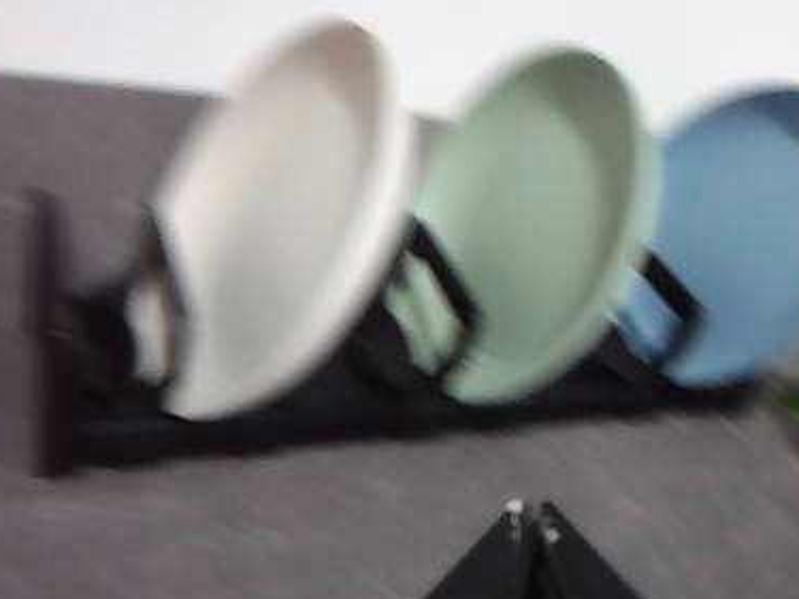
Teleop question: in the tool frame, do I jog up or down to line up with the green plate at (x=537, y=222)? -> down
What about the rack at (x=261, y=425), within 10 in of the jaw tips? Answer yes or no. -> no
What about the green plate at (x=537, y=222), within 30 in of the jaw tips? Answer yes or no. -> yes
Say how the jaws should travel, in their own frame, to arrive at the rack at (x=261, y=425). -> left by 5.0 in, down by 4.9 in, forward by 11.7 in
